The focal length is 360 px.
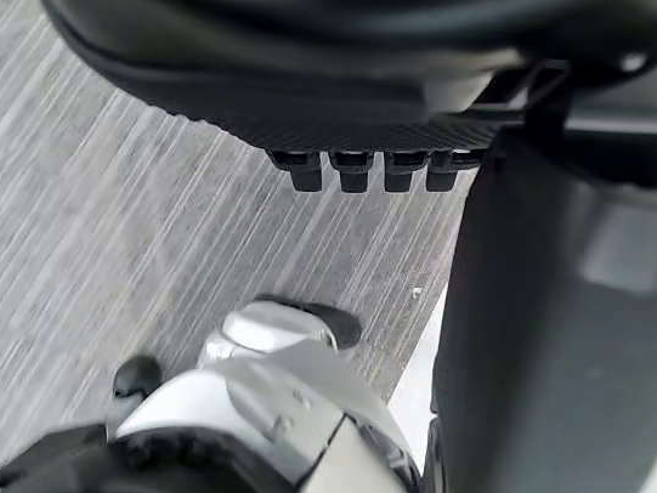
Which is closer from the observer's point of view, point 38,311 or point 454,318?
point 454,318

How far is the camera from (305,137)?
0.076m

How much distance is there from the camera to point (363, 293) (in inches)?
24.87

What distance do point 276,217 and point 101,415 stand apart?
0.401 meters

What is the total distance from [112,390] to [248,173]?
398 millimetres

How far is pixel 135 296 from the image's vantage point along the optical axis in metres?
0.592

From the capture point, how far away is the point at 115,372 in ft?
1.945

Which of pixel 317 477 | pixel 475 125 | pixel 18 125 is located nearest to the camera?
pixel 475 125

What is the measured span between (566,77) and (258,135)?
56 mm

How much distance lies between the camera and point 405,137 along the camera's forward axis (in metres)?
0.069

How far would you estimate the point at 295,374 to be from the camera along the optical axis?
0.445 feet

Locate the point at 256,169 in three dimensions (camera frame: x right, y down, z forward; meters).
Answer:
(-0.117, -0.127, 0.618)

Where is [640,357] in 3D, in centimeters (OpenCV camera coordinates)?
(3.5, 1.3, 3.8)

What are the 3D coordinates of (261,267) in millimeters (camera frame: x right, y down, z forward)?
(-108, 35, 612)

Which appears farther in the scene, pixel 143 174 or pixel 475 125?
pixel 143 174

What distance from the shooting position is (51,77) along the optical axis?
23.08 inches

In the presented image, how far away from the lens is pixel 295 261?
61.9 cm

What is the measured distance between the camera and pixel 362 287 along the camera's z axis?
0.632 metres

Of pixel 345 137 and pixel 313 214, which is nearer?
pixel 345 137

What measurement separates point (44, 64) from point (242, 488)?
2.352ft

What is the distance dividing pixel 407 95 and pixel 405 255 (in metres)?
0.606

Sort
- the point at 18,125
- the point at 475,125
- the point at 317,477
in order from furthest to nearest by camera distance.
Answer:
the point at 18,125
the point at 317,477
the point at 475,125

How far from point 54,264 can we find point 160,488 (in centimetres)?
62.1
